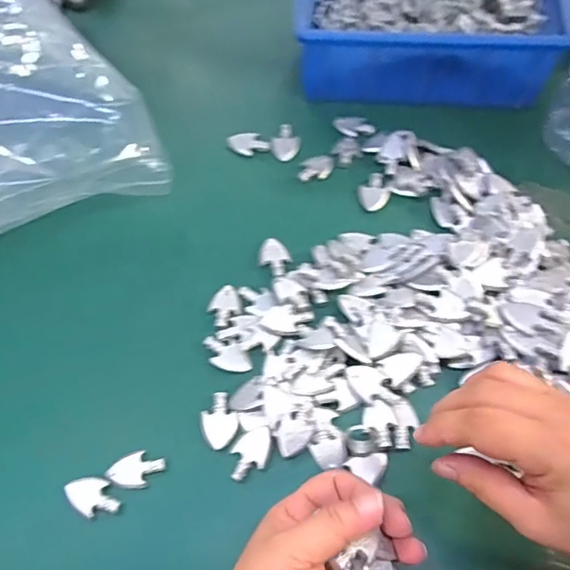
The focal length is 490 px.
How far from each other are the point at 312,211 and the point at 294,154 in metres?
0.070

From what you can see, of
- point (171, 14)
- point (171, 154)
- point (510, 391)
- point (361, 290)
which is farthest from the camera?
point (171, 14)

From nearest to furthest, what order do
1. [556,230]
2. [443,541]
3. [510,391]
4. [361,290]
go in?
[510,391], [443,541], [361,290], [556,230]

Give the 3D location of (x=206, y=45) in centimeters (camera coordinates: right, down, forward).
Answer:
(-8.7, -25.6, 58.5)

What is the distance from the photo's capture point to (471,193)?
1.479 ft

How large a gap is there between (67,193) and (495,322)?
349 mm

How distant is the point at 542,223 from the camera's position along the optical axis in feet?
1.353

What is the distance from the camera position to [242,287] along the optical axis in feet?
1.326

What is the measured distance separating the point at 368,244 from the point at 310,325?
0.310ft

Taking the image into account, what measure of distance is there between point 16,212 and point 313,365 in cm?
25.8

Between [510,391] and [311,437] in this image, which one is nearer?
[510,391]

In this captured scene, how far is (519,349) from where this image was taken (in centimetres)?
35.2

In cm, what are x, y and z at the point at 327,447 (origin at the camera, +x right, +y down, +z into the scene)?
(2.9, 11.3, 32.5)

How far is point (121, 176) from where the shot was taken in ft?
1.425

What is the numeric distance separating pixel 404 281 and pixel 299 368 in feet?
0.364

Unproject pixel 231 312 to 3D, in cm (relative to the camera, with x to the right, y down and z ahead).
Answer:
(-4.2, 2.4, 39.2)

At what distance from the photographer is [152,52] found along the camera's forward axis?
577mm

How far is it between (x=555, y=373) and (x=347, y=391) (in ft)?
0.476

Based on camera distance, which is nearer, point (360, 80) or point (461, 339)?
point (461, 339)

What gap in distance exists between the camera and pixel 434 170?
460 mm

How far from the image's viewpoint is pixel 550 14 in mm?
507

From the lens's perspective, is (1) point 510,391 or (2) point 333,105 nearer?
(1) point 510,391

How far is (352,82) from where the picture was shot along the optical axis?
1.686ft
